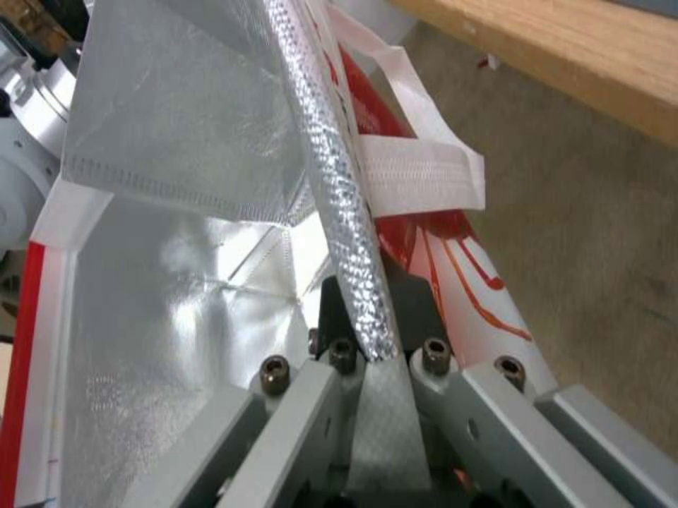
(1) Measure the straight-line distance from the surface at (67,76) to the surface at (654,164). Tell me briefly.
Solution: approx 113.6 centimeters
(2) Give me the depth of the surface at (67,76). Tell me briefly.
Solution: About 30.3 centimeters.
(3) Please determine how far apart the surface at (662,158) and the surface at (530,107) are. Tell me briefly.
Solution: Roughly 33.7 centimeters.
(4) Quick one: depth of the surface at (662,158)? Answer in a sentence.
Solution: The camera is 82.0 centimeters from the surface at (662,158).
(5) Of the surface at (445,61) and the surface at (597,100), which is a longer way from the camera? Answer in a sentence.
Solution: The surface at (445,61) is the more distant one.
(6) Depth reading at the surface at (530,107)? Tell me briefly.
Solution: Approximately 103.8 centimeters.
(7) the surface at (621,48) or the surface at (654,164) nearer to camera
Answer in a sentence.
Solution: The surface at (621,48) is closer.
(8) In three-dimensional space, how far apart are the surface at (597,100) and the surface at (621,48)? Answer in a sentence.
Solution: It comes to 2.1 centimeters.
